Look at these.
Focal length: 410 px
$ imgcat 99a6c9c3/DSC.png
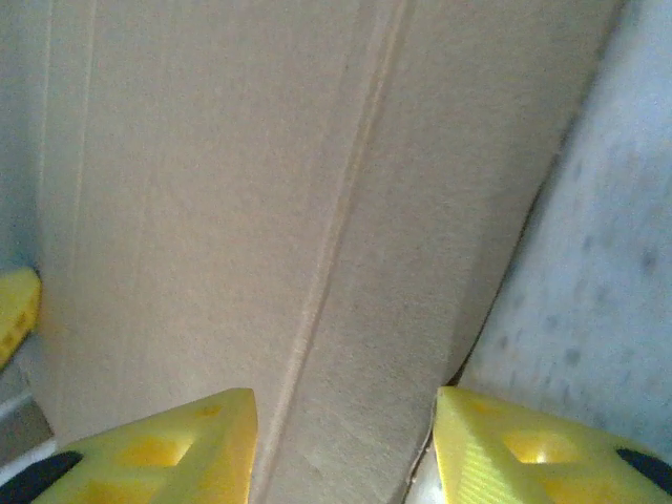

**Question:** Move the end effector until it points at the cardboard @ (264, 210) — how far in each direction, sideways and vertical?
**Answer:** Centering the claw on the cardboard @ (264, 210) means moving it 2.5 centimeters left and 2.8 centimeters up.

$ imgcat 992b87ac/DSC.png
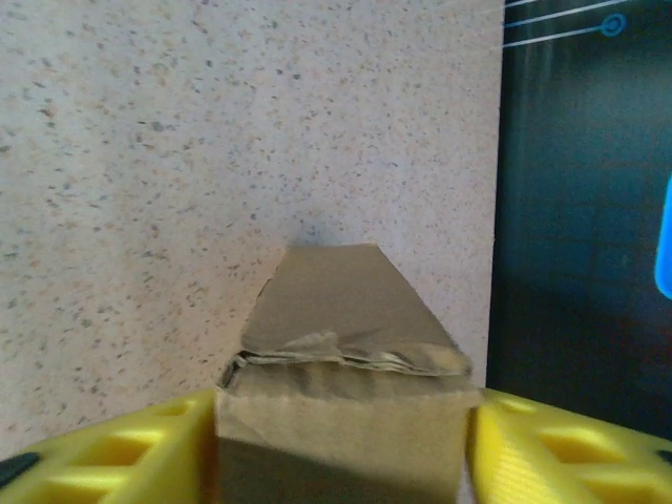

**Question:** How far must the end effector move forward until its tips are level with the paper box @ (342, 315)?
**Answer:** Ignoring sideways offset, the paper box @ (342, 315) is ahead of the fingertips along the gripper's axis by 1.8 centimeters.

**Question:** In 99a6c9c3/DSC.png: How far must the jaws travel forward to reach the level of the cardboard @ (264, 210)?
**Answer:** Along the gripper's pointing direction, the cardboard @ (264, 210) lies ahead of the fingertips by 5.4 centimeters.

